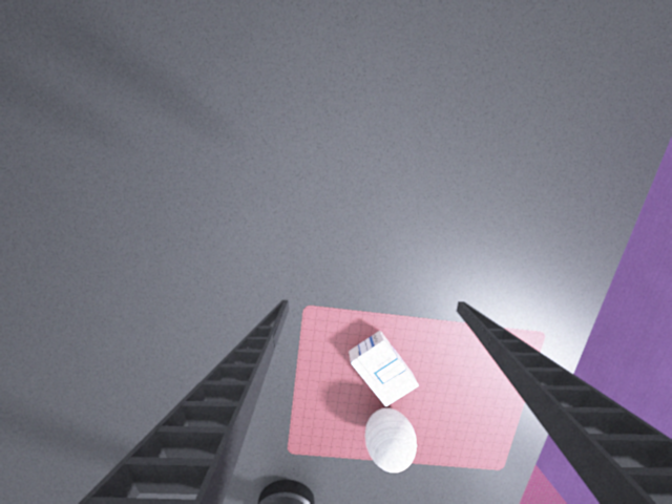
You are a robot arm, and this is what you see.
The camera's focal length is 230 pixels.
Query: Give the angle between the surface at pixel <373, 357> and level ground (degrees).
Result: about 0°
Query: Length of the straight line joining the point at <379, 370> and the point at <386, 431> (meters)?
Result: about 0.073 m
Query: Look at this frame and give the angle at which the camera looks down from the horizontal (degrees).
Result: about 79°
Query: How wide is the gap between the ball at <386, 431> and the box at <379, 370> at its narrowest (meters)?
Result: about 0.010 m
